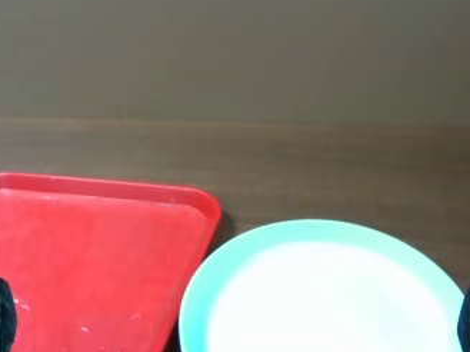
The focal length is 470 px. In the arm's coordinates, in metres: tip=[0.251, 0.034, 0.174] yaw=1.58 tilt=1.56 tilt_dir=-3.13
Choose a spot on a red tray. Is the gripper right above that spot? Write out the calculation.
Red tray: at (93, 245)
Spot straight below the gripper: below the picture
Gap right in the picture ~ -0.138 m
Gap up in the picture ~ 0.253 m
Picture right, in the arm's axes = (cos(yaw), sin(yaw)) = (cos(1.58), sin(1.58)) = (-0.009, 1.000)
Picture up, in the arm's axes = (-sin(yaw), cos(yaw)) = (-1.000, -0.009)
Move = gap right * picture right + gap up * picture up = -0.138 * (-0.009, 1.000) + 0.253 * (-1.000, -0.009) = (-0.252, -0.140) m
Target = tip + move = (0.251, 0.034) + (-0.252, -0.140) = (-0.001, -0.106) m
Distance to move = sqrt((-0.252)**2 + (-0.140)**2) = 0.288 m
Lined up (within 0.02 m)? 0.288 >= 0.02, so no
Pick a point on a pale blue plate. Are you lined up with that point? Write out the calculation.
Pale blue plate: at (322, 305)
Spot straight below the gripper: below the picture
Gap right in the picture ~ 0.049 m
Gap up in the picture ~ 0.172 m
Picture right, in the arm's axes = (cos(yaw), sin(yaw)) = (cos(1.58), sin(1.58)) = (-0.009, 1.000)
Picture up, in the arm's axes = (-sin(yaw), cos(yaw)) = (-1.000, -0.009)
Move = gap right * picture right + gap up * picture up = 0.049 * (-0.009, 1.000) + 0.172 * (-1.000, -0.009) = (-0.172, 0.047) m
Target = tip + move = (0.251, 0.034) + (-0.172, 0.047) = (0.079, 0.081) m
Distance to move = sqrt((-0.172)**2 + 0.047**2) = 0.178 m
Lined up (within 0.02 m)? 0.178 >= 0.02, so no
